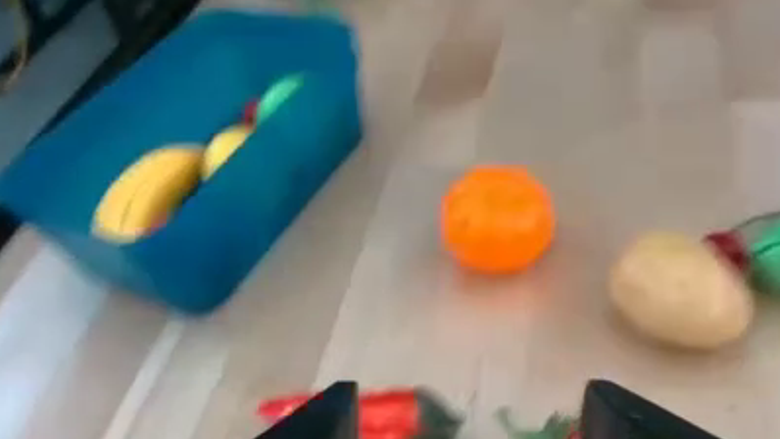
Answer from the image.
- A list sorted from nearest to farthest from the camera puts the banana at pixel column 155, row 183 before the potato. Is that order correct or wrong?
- Wrong.
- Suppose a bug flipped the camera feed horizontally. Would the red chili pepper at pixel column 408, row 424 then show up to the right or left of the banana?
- Left.
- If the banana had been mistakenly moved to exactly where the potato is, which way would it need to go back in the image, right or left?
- Left.
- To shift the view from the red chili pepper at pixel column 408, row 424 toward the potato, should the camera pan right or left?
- Right.
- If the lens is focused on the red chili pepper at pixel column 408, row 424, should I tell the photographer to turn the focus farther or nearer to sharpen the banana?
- Farther.
